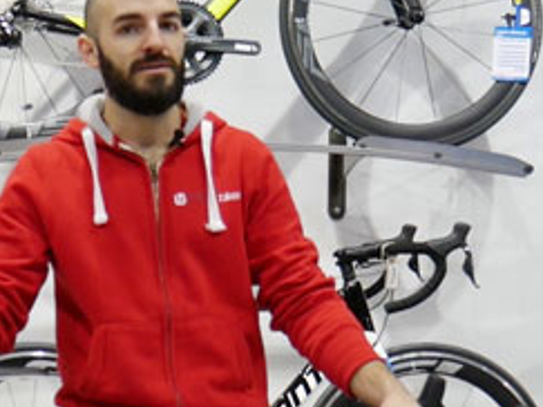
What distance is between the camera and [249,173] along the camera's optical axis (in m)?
2.06

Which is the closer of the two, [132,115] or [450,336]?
[132,115]

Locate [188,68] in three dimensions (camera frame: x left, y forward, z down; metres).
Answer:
(0.21, 3.00, -0.34)

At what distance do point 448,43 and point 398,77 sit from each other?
0.17 meters

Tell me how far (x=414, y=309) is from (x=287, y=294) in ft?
4.75

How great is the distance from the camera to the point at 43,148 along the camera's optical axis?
80.4 inches

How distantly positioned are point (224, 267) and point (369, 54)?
5.08ft

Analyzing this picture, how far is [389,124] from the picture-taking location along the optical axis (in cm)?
313

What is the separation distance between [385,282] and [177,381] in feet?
4.27

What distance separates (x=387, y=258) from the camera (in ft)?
10.2

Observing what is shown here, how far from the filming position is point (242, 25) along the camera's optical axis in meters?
3.37

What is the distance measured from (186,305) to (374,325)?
1530 millimetres

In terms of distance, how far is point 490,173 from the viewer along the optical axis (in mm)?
3434

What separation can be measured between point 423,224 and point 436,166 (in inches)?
6.8

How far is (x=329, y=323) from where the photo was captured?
201 cm

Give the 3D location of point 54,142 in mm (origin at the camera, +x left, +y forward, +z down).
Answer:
(377, 2045, -107)

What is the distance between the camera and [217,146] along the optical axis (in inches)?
80.7

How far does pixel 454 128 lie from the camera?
10.3 ft

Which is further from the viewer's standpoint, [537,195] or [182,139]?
[537,195]

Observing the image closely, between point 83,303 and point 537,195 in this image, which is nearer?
point 83,303

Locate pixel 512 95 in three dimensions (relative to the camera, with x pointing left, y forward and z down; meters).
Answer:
(-0.62, 3.13, -0.28)
